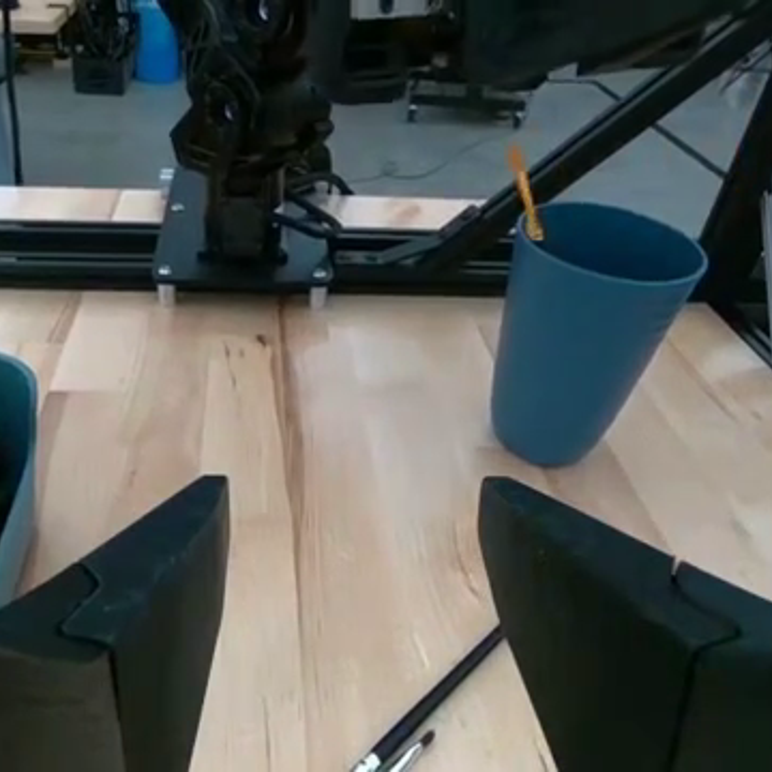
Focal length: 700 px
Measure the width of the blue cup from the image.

7.5 cm.

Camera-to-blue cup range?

31.1 cm.

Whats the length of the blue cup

13.4 cm.

